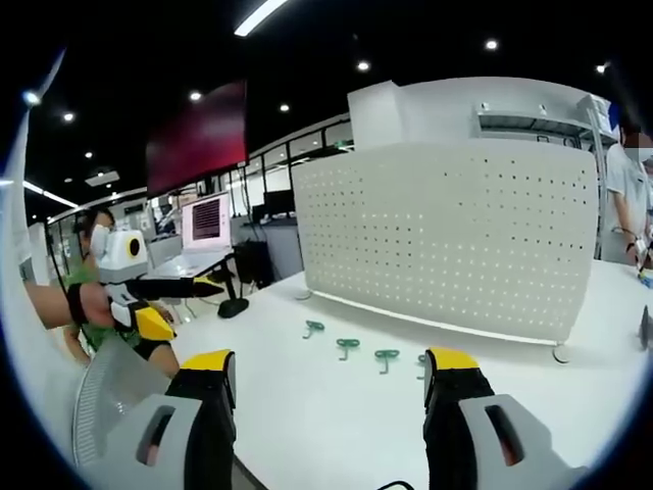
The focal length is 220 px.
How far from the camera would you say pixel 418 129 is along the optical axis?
2301mm

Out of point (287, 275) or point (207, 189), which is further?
point (287, 275)

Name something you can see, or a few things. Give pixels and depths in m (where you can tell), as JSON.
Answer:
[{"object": "person", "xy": [625, 194]}, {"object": "laptop", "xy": [208, 218], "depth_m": 0.800}]

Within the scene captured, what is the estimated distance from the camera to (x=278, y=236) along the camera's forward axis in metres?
2.50

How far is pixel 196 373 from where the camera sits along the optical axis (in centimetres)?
6.9

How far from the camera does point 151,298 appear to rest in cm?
22.9

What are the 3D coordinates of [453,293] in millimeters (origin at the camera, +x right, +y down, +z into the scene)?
(242, 80, 368)

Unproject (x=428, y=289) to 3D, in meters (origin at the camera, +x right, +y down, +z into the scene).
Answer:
(0.200, 0.075, 0.403)

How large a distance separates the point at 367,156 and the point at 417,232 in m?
0.18

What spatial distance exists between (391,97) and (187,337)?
9.949 ft

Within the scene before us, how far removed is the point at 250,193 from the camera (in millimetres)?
5438

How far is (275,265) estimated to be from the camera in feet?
8.77

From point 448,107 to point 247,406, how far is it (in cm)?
310.9

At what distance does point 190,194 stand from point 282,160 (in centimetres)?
242.9

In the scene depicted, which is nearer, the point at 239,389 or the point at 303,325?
the point at 239,389

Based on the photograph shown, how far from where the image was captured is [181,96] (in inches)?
22.00

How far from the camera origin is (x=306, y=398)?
0.27 m

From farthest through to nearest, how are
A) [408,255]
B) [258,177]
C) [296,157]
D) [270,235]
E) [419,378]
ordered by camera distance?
1. [258,177]
2. [296,157]
3. [270,235]
4. [408,255]
5. [419,378]
